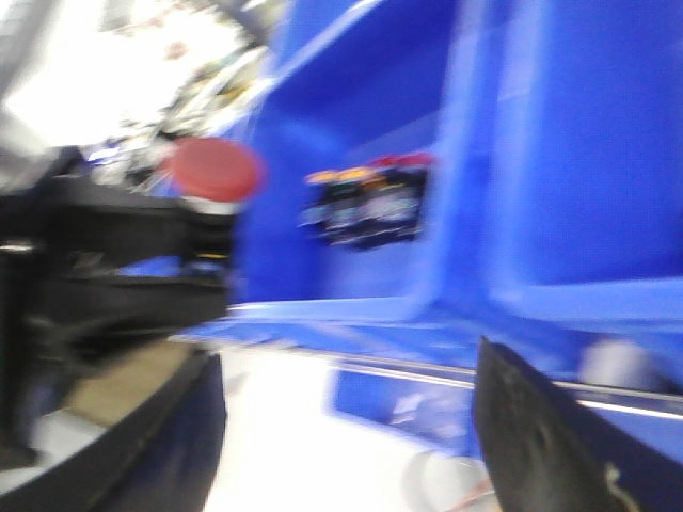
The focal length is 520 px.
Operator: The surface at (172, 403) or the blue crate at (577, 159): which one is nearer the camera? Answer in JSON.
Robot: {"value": "surface at (172, 403)"}
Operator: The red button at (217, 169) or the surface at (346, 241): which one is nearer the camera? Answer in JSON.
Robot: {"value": "red button at (217, 169)"}
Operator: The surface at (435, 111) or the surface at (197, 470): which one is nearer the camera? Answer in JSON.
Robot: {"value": "surface at (197, 470)"}
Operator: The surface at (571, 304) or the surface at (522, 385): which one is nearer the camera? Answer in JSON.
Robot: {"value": "surface at (522, 385)"}
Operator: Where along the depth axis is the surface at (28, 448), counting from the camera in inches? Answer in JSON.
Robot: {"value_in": 8.6}
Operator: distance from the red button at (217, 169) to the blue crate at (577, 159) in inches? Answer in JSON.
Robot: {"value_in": 7.9}
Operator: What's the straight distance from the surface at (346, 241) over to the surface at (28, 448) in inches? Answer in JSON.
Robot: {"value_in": 18.1}
